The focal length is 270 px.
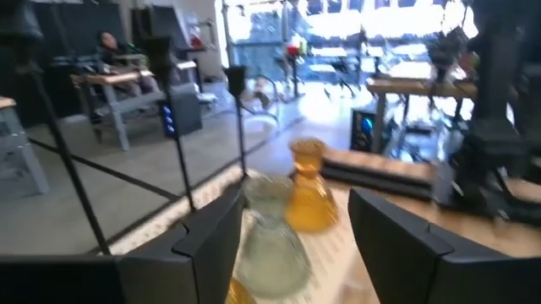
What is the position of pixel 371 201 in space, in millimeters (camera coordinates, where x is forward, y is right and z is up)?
(91, 33, -15)

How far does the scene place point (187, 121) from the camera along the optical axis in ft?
12.56

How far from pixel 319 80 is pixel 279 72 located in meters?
0.78

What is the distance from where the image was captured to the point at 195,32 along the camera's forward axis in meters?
4.71

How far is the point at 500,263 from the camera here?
0.04 metres

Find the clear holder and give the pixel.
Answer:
(269, 241)

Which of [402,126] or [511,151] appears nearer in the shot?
[511,151]

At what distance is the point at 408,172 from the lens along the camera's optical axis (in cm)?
72.1

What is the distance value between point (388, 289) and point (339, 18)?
4864mm

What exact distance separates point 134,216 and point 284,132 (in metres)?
2.13

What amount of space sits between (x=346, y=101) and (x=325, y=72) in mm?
637

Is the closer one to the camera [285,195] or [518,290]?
[518,290]

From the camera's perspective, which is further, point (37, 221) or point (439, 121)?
point (439, 121)

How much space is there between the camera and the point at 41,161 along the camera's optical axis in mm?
3225

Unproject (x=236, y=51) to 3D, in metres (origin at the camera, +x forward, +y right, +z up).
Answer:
(5.263, -0.694, 2.003)

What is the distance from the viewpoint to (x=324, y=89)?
4.90m

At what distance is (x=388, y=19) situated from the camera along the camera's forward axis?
388.0cm

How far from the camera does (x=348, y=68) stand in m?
4.53
